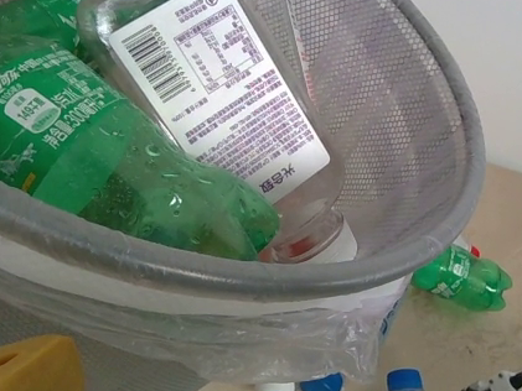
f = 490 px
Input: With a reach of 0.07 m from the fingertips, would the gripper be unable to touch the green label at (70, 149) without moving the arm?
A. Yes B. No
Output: A
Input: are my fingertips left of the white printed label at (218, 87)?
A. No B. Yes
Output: A
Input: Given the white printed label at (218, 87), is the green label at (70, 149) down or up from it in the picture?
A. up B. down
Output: B
